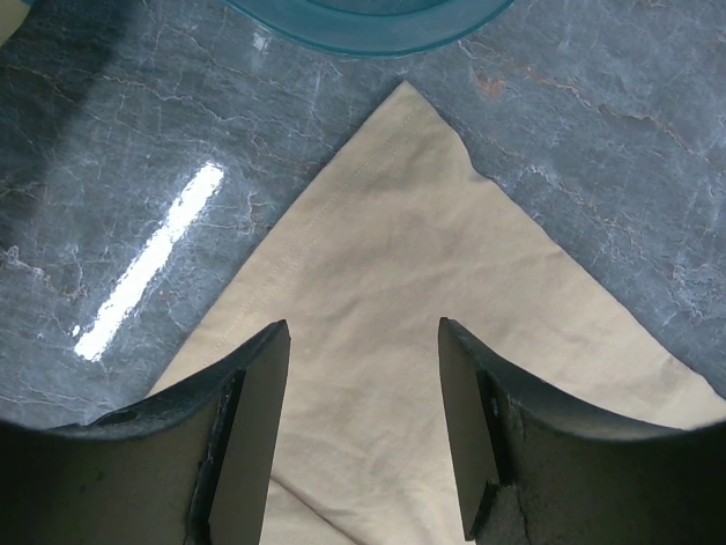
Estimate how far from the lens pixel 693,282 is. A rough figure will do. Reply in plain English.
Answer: About 285 millimetres from the camera.
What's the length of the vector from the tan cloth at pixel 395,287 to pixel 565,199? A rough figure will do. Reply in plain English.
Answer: They're about 111 millimetres apart.
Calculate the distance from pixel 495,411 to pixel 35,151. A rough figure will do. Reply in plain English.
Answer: My estimate is 226 millimetres.
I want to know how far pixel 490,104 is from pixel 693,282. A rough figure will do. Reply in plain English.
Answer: ~179 millimetres
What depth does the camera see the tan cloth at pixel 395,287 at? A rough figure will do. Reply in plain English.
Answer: 246 millimetres from the camera.
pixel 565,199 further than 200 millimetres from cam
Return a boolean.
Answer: True
